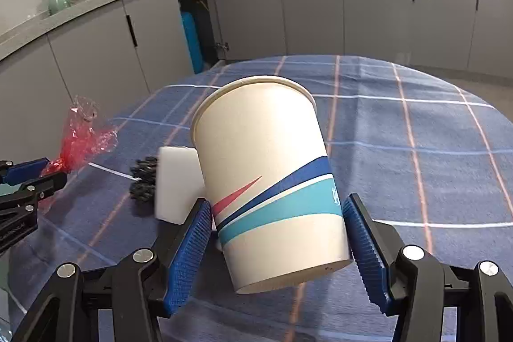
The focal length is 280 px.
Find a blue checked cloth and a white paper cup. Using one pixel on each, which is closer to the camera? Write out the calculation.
Blue checked cloth: pixel (406, 138), depth ~ 27.1 cm
White paper cup: pixel (256, 138), depth ~ 11.0 cm
Compare the depths: 11.0 < 27.1
Closer: white paper cup
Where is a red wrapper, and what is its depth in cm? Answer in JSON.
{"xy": [77, 150], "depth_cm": 20.3}
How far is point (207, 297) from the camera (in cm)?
16.2
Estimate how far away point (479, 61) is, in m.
1.43
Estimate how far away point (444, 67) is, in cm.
154.0
